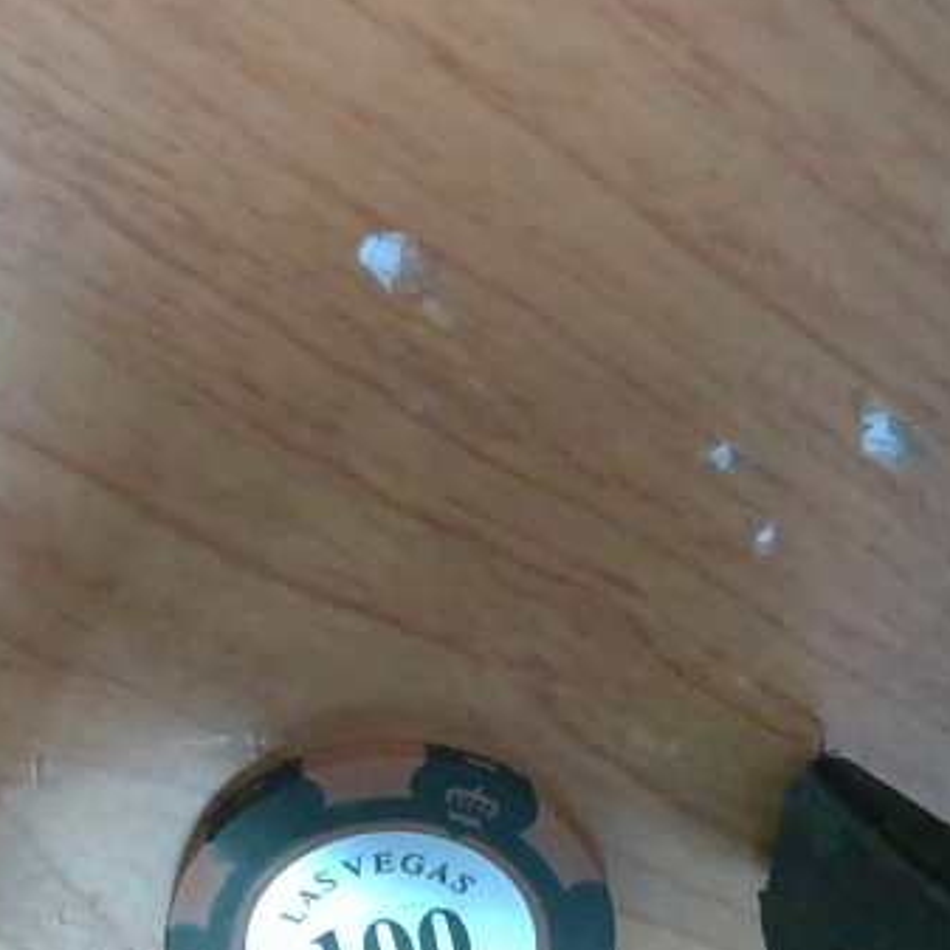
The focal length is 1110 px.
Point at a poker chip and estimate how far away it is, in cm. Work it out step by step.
Pixel: (393, 920)
Edge pixels: (170, 924), (613, 924)
Apparent size = 613 − 170 = 443 px
True size ≈ 3.9 cm
Depth = focal length × true size / apparent size = 1110 × 3.9 / 443 = 9.8 cm
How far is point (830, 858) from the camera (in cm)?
8.2
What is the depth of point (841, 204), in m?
0.080
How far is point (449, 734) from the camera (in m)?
0.094
